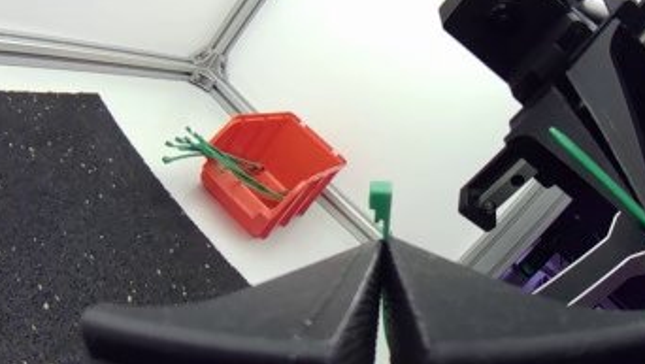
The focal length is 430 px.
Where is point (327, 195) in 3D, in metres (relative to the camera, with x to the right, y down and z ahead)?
(0.009, 0.027, 0.867)

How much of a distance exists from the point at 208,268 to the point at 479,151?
53.8 cm

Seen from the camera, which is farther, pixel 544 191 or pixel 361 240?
pixel 361 240

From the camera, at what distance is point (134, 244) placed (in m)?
0.443

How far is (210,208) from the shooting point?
61.7 cm

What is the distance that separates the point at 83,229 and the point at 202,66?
1.946ft

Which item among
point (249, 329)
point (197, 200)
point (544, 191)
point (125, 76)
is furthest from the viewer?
point (125, 76)

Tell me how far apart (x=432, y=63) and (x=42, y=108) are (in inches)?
26.65

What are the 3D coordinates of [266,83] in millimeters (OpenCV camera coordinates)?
(-126, -214, 924)

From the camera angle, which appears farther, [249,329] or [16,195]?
[16,195]

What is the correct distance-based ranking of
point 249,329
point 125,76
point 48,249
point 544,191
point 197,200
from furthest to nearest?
point 125,76, point 544,191, point 197,200, point 48,249, point 249,329

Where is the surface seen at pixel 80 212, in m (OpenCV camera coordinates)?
(-0.268, 0.039, 0.418)

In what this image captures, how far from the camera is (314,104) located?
0.887 m

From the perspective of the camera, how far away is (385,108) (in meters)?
0.828

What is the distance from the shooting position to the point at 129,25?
0.709 meters

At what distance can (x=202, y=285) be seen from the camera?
467 mm

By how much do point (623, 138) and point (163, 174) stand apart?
0.590 metres

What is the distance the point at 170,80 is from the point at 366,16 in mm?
435

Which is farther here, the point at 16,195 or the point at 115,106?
the point at 115,106

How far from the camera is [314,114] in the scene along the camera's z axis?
2.920 feet

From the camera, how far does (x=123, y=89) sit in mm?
699

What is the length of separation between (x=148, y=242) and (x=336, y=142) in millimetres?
502

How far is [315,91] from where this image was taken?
88.1 cm
